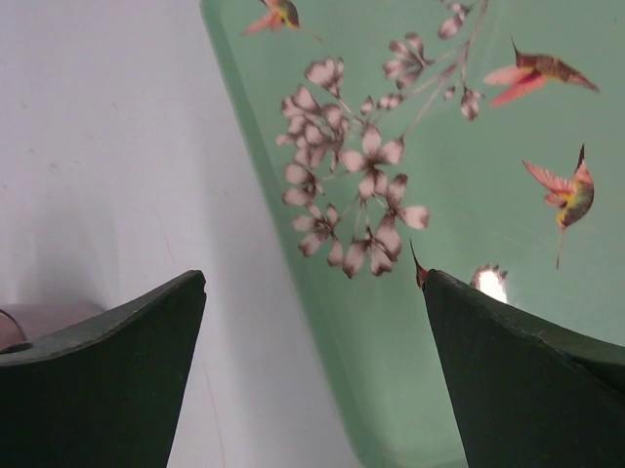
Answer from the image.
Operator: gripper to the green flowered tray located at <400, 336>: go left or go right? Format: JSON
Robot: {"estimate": "right"}
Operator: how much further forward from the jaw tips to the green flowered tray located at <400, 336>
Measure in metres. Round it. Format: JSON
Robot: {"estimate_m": 0.03}
